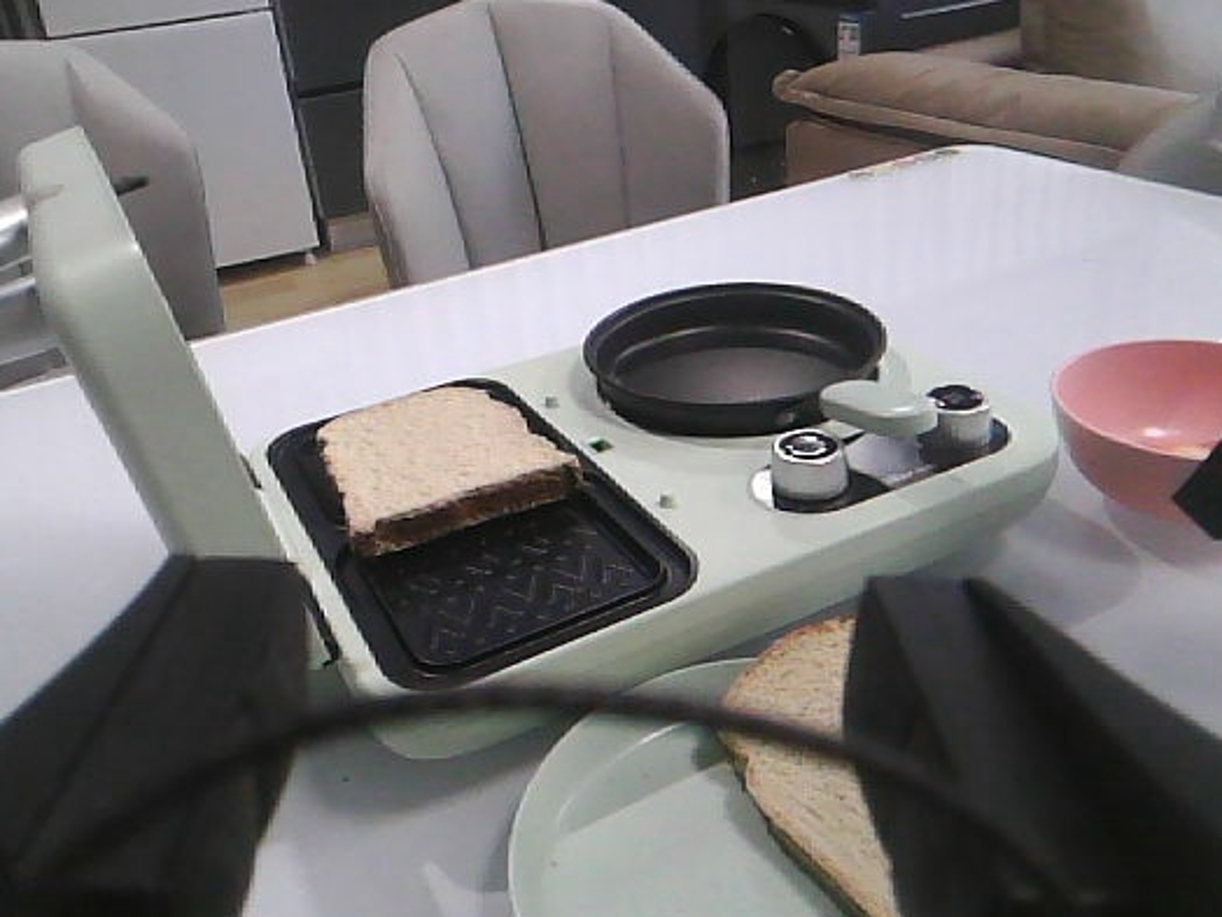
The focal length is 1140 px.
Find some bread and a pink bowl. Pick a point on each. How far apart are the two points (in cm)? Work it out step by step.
Bread: at (430, 463), depth ~ 53.6 cm
Pink bowl: at (1146, 409), depth ~ 61.5 cm
Difference across the image ~ 37.3 cm
Depth difference = 61.5 - 53.6 = 7.9 cm
Straight-line distance = sqrt(difference across the image**2 + depth difference**2) = sqrt(37.3**2 + 7.9**2) = 38.1 cm
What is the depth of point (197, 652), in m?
0.09
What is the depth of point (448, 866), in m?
0.42
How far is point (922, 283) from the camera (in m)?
0.88
